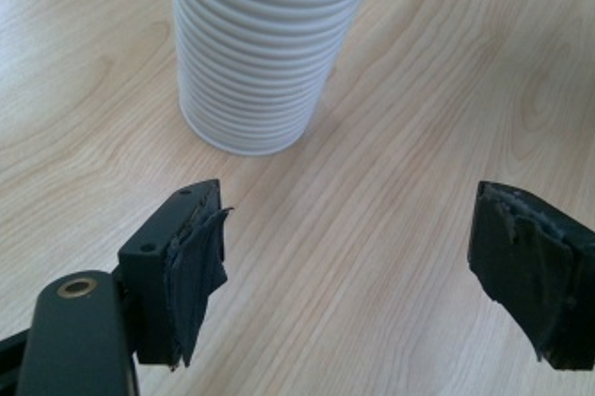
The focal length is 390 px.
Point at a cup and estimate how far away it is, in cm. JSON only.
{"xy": [260, 36], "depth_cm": 13.6}
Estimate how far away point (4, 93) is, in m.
0.182
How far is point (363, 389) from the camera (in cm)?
16.6
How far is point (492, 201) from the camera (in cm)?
8.1
